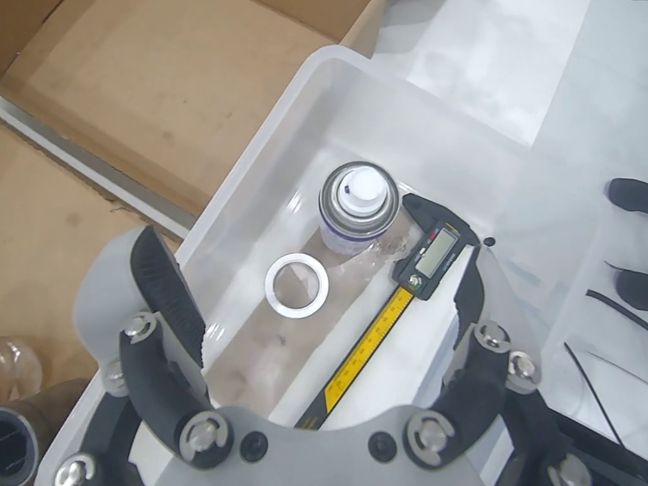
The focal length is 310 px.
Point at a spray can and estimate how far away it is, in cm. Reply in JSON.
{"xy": [359, 199], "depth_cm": 14.3}
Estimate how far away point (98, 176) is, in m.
0.200
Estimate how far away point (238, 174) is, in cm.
16.7
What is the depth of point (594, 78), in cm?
107.3
